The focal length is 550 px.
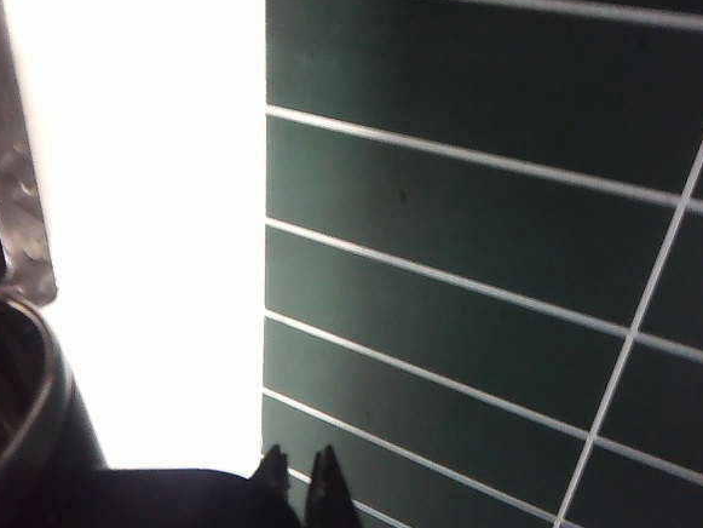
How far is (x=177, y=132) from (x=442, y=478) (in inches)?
12.02

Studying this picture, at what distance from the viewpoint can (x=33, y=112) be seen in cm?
26.9

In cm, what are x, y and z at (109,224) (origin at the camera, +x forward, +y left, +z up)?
(33.3, 14.5, 2.4)

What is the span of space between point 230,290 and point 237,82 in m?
0.15

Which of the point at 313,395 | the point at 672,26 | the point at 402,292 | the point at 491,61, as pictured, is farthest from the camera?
the point at 313,395

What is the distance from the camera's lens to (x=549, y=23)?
25.5cm

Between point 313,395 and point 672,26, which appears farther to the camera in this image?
point 313,395

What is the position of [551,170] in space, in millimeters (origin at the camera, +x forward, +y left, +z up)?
(282, -103, 48)

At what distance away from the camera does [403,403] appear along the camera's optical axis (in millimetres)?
394

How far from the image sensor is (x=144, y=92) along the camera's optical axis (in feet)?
1.07

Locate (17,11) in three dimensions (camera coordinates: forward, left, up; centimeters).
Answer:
(24.7, 15.0, 11.3)

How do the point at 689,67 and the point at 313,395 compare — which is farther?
the point at 313,395

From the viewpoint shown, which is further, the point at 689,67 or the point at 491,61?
the point at 491,61

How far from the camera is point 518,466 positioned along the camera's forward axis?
370 millimetres

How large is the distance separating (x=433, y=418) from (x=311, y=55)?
0.25 m

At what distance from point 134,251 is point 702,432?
35.3cm

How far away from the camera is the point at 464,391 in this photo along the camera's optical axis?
36.5 centimetres

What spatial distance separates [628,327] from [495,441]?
123 millimetres

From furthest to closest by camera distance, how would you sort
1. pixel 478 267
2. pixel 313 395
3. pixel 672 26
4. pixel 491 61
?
1. pixel 313 395
2. pixel 478 267
3. pixel 491 61
4. pixel 672 26

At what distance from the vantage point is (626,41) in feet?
0.80

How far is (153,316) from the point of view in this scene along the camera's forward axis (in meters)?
0.39

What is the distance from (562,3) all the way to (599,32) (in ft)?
0.07

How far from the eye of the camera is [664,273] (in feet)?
0.91
